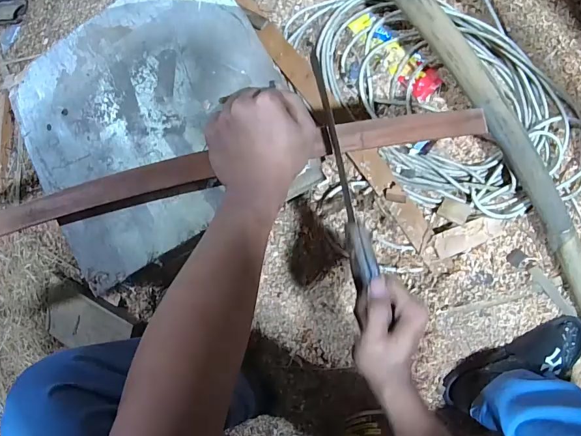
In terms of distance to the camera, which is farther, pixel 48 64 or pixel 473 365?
pixel 473 365

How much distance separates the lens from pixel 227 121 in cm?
37.0

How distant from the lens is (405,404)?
0.357 meters

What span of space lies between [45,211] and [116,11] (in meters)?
0.257

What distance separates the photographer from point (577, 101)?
0.492 metres

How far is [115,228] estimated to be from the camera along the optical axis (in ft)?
1.408

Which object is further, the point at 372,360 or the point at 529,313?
the point at 529,313

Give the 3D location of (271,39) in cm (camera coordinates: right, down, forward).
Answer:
(-3.2, -28.6, 59.9)

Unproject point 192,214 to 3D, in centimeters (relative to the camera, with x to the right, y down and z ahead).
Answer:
(-10.7, -0.4, 43.1)

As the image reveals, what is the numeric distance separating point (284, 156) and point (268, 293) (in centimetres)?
32.5

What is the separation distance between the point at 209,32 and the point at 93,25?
0.517 ft

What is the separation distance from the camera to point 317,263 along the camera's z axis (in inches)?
24.59

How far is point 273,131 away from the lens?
363mm

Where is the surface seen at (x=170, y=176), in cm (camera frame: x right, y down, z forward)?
(-12.8, -4.6, 41.7)

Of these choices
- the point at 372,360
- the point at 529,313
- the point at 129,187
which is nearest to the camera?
the point at 372,360

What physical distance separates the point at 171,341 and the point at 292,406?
47.8cm

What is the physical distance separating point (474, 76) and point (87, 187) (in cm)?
49.6

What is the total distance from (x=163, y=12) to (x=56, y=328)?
23.77 inches

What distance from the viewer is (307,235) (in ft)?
2.010

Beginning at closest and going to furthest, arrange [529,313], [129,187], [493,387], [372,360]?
1. [372,360]
2. [129,187]
3. [493,387]
4. [529,313]

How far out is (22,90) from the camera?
42.3 cm

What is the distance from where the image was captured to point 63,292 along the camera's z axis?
65.6 cm

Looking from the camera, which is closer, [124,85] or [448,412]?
[124,85]
